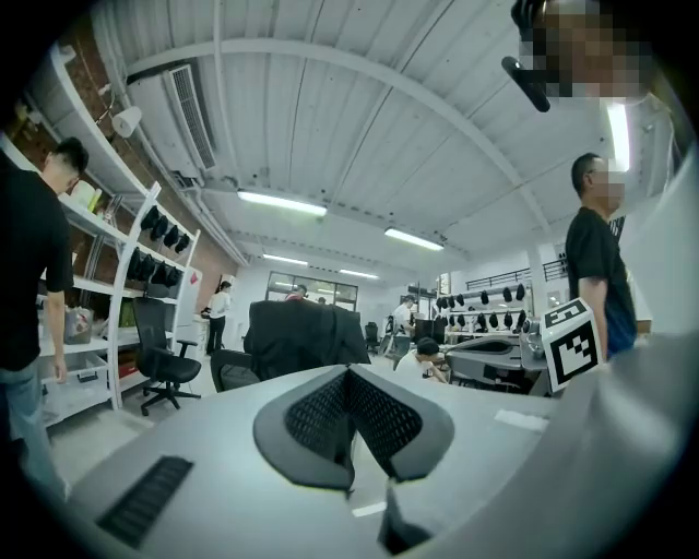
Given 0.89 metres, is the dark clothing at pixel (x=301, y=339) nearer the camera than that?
yes
